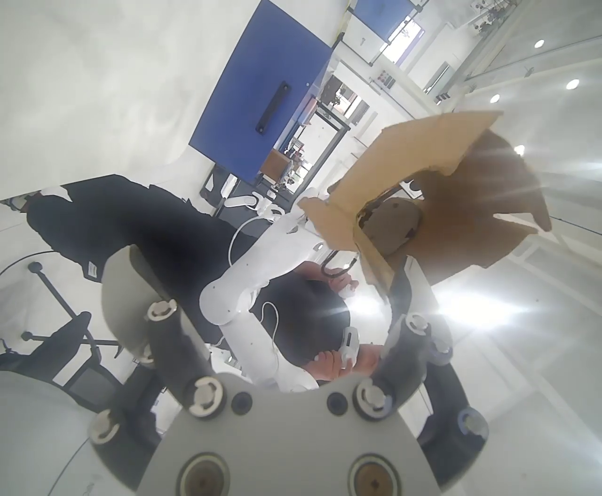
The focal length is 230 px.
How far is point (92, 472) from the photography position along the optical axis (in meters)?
0.253

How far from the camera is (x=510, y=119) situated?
4444 millimetres

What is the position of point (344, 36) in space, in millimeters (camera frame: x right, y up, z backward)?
(1108, 4548, -4586)

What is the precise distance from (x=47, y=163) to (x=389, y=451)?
0.357 meters

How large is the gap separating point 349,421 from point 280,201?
3315 mm

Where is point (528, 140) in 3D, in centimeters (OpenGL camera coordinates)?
(471.2, 215.3, -409.3)

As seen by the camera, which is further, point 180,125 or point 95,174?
point 180,125

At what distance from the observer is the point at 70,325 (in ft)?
3.533

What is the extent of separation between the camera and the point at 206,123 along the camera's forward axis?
59.5 cm

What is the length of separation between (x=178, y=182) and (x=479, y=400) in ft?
19.575

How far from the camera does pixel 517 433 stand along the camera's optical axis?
9.994 ft

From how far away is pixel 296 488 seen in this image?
0.153ft

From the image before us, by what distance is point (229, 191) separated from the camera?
11.365 feet

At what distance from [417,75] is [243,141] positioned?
6.700m

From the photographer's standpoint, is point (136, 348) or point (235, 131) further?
point (235, 131)

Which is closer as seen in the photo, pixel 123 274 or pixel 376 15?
pixel 123 274

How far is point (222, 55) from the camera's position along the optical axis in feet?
1.312
